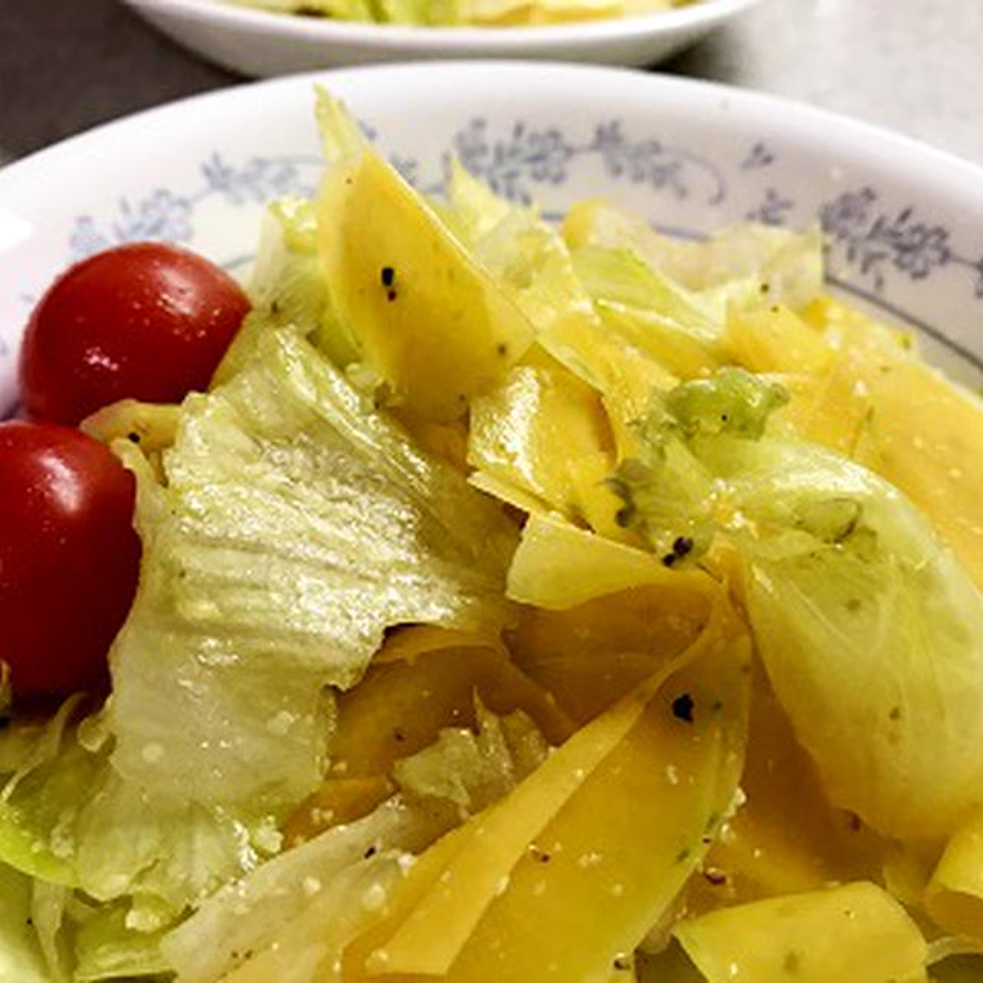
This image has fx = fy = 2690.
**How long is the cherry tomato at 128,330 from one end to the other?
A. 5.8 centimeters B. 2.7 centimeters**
B.

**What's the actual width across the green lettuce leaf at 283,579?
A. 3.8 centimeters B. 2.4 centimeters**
A.

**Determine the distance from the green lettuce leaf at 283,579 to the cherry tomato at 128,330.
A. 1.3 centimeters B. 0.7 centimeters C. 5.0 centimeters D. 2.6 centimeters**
C.

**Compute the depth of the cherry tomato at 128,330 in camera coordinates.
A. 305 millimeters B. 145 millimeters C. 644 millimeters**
A.

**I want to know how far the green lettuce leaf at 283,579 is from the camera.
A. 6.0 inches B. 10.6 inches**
B.

